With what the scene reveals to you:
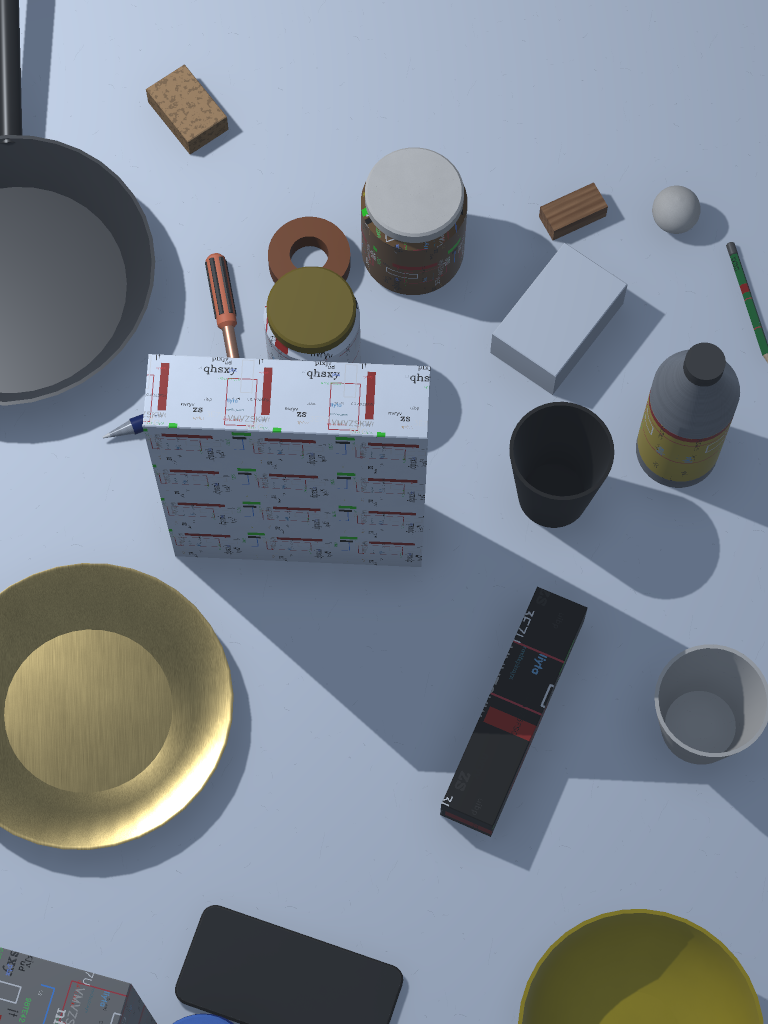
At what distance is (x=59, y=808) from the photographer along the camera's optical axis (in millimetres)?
1878

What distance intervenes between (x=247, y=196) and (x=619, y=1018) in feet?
2.426

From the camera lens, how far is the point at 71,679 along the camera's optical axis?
6.290 feet

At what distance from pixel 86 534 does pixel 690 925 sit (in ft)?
1.854

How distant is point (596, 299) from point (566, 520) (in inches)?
7.30

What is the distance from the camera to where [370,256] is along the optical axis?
199.5 centimetres

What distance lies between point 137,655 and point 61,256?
351 millimetres

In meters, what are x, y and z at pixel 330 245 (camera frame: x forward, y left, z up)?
(2.023, 0.044, 0.219)

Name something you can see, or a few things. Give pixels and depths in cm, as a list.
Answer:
- box (290, 458): 173.1 cm

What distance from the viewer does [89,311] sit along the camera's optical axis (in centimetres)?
202.0

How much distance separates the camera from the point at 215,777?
1.896 m

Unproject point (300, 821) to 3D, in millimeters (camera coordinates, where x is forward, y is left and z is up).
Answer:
(1885, 64, -237)

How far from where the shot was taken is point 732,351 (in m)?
2.014

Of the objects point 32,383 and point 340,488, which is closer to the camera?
point 340,488

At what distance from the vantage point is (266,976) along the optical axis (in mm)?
1838

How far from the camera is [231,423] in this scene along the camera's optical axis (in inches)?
66.33
